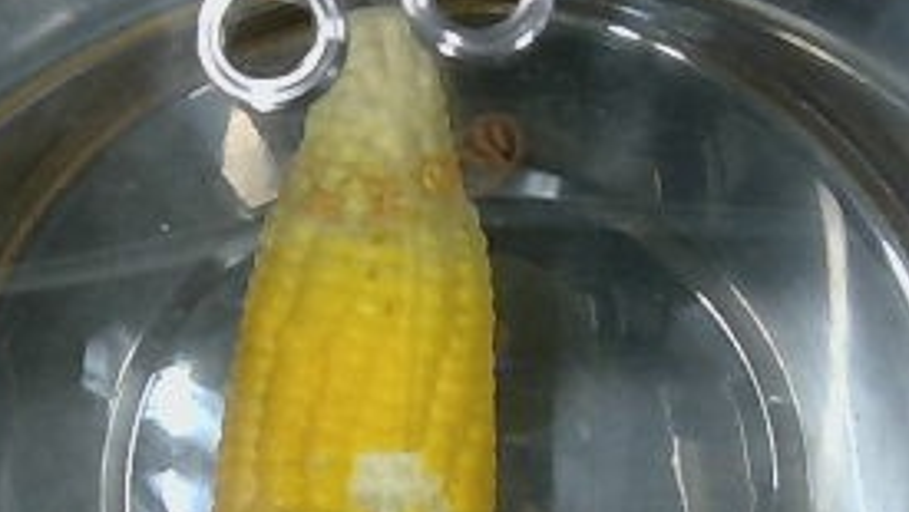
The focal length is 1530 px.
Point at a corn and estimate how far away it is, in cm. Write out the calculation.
Location: (358, 411)
Edges: (226, 414), (492, 440)
Apparent size = sqrt((492 - 226)^2 + (440 - 414)^2) = 267 px
Physical size: about 4.3 cm
Distance from the camera = focal length * physical size / apparent size = 1530 * 4.3 / 267 = 24.6 cm
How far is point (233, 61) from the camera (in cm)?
20.9
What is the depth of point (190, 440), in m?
0.280
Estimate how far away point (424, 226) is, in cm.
23.9
